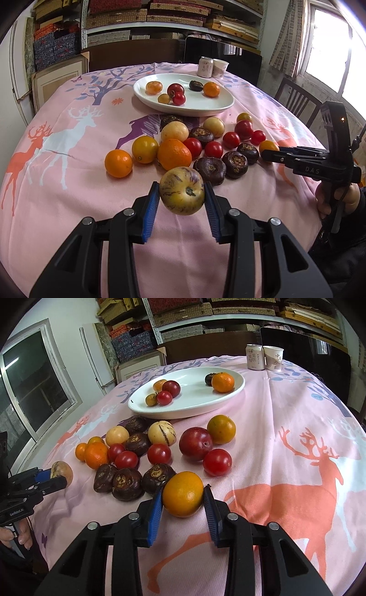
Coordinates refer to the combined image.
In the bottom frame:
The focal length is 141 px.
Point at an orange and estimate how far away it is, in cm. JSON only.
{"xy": [183, 494], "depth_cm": 10.8}
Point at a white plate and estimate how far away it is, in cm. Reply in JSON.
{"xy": [194, 408], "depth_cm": 19.3}
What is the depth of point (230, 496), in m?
0.127
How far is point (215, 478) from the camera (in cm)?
14.5
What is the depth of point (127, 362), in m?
1.202
